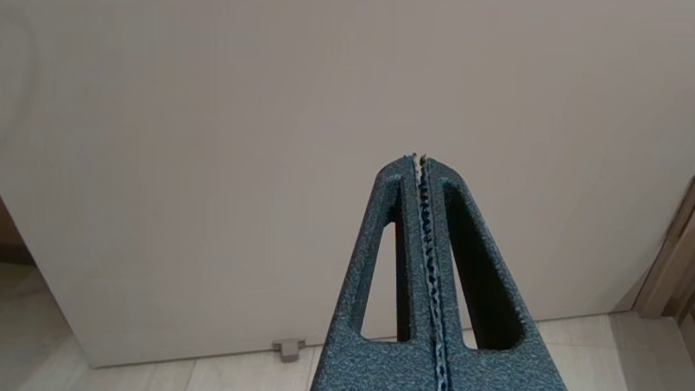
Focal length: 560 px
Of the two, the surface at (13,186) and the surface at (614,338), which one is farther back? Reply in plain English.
The surface at (614,338) is further.

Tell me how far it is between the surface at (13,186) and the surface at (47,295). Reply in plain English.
Best guess: 43.8 cm.

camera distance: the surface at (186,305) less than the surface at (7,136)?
no

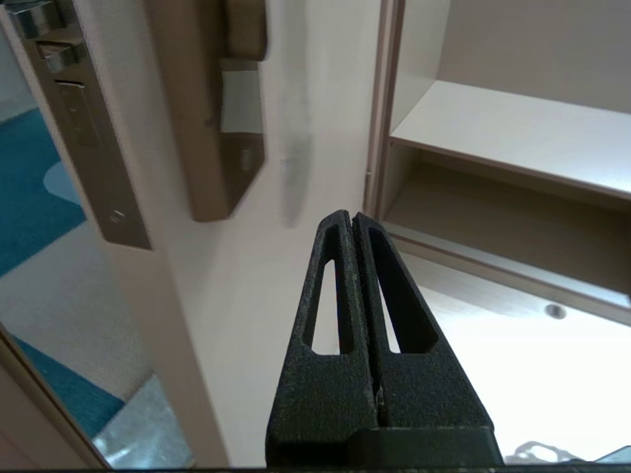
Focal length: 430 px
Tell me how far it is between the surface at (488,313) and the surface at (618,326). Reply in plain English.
Best guess: 37.9 cm.

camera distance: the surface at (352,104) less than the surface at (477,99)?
yes

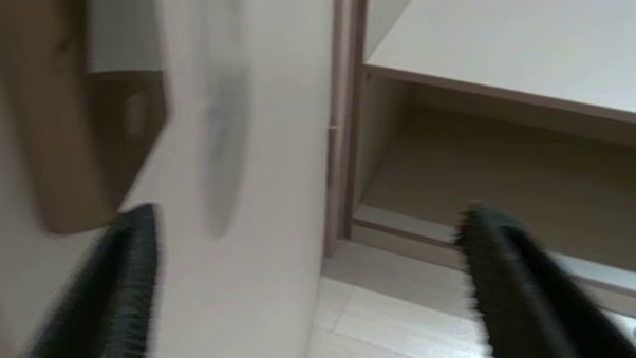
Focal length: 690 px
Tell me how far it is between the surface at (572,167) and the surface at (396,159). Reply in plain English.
Best guess: 38.3 cm.

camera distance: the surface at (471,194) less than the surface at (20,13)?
no

